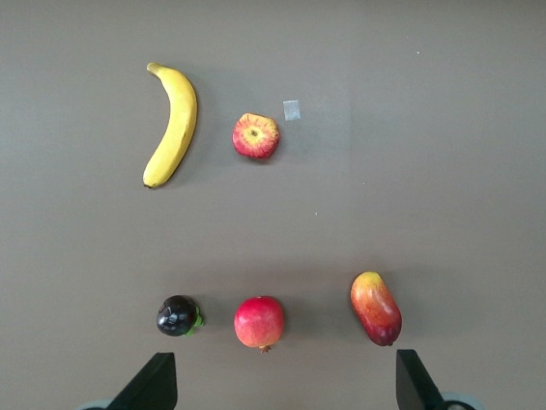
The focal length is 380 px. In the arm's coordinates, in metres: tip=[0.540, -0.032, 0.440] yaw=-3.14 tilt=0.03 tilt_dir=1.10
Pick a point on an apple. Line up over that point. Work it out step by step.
Apple: at (256, 131)
Where the gripper would land: (310, 224)
Offset right in the image ≈ -0.074 m
Offset up in the image ≈ 0.142 m
Image right, in the arm's axes = (cos(yaw), sin(yaw)) = (cos(-3.14), sin(-3.14)) = (-1.000, -0.002)
Image up, in the arm's axes = (-sin(yaw), cos(yaw)) = (0.002, -1.000)
Move = offset right * image right + offset up * image up = -0.074 * (-1.000, -0.002) + 0.142 * (0.002, -1.000) = (0.074, -0.142) m
New position = tip + move = (0.540, -0.032) + (0.074, -0.142) = (0.614, -0.174) m
Length of the move = sqrt(0.074^2 + (-0.142)^2) = 0.160 m
Already lined up (within 0.02 m)? 0.160 >= 0.02, so no
